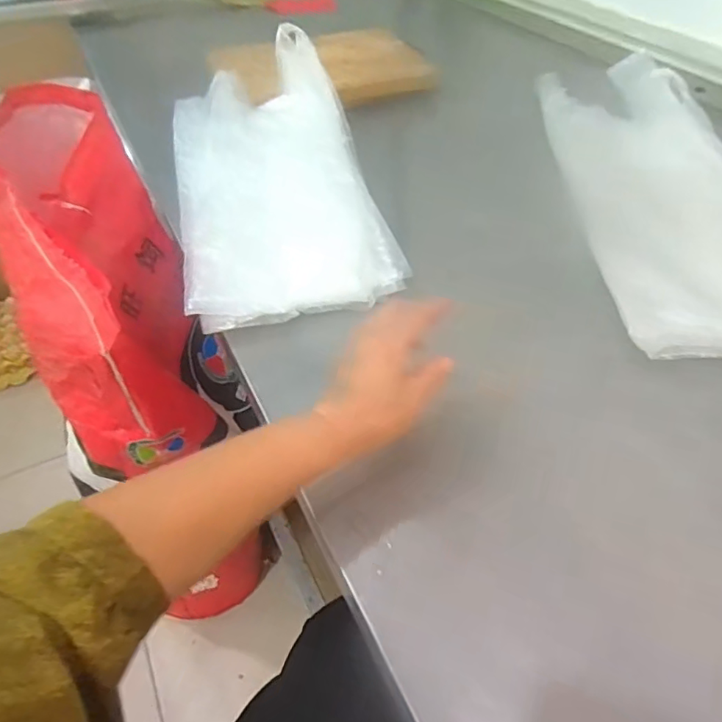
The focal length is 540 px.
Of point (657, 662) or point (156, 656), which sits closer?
point (657, 662)

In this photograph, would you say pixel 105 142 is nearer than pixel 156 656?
Yes

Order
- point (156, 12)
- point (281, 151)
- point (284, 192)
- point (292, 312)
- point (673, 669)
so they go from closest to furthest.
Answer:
point (673, 669) < point (292, 312) < point (284, 192) < point (281, 151) < point (156, 12)

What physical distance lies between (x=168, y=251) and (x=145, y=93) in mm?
978

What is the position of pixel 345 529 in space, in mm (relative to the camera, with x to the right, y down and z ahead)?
(-11, 128, 409)

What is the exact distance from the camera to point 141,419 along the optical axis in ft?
1.782

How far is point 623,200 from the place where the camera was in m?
0.665

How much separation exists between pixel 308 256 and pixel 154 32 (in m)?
1.225

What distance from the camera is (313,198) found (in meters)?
0.673

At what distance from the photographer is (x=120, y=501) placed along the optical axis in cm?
30.1

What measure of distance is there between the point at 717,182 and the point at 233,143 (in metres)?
0.662

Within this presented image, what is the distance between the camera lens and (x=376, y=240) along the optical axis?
62.3 centimetres

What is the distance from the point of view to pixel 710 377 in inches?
20.02

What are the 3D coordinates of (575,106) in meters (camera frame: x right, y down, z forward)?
(0.362, -0.429, 0.908)

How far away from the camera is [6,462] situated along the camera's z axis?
1.693 metres

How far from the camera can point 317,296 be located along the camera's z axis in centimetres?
56.0

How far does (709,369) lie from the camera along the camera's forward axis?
0.516 m

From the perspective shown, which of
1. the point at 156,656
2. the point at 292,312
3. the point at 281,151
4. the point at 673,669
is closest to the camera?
the point at 673,669

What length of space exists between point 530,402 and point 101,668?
16.74 inches

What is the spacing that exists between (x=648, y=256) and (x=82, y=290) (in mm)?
590

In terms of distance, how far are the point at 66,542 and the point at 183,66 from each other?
1.557m

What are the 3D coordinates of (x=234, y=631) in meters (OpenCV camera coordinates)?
(-0.265, 0.568, 1.130)
